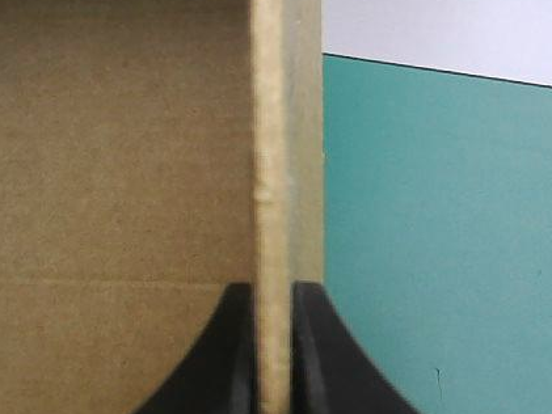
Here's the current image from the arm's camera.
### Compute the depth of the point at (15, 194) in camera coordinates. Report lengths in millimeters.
approx. 193 millimeters

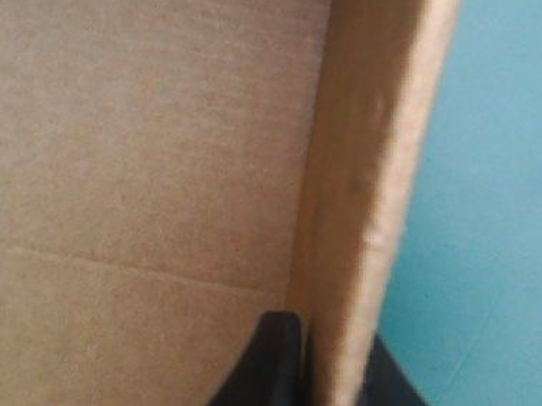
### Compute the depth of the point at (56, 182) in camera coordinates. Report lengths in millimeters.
approx. 201 millimeters

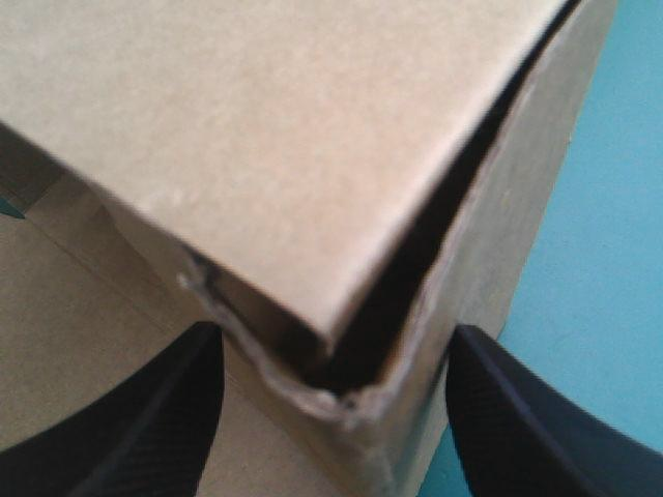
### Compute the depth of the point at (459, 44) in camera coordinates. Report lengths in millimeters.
approx. 81 millimeters

